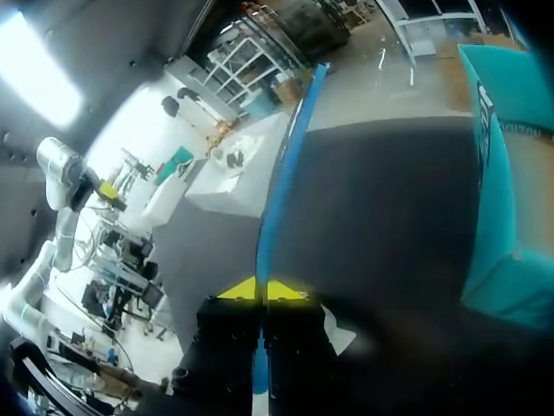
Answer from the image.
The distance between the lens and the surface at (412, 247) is 0.209m.
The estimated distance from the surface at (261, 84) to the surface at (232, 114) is 1.458m.
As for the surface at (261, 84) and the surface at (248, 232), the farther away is the surface at (261, 84).
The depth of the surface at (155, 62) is 3.160m.
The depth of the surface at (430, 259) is 0.183m.
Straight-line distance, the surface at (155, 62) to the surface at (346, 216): 5.477m.
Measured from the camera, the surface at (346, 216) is 0.311m away.
